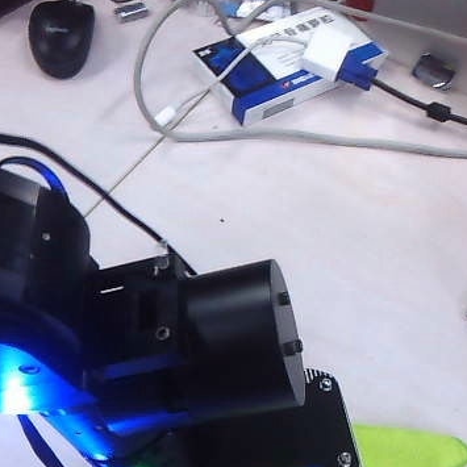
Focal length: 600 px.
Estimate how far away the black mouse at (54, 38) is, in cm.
57.1
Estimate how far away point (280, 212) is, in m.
0.544
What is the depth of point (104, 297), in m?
0.227
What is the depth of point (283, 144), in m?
0.589
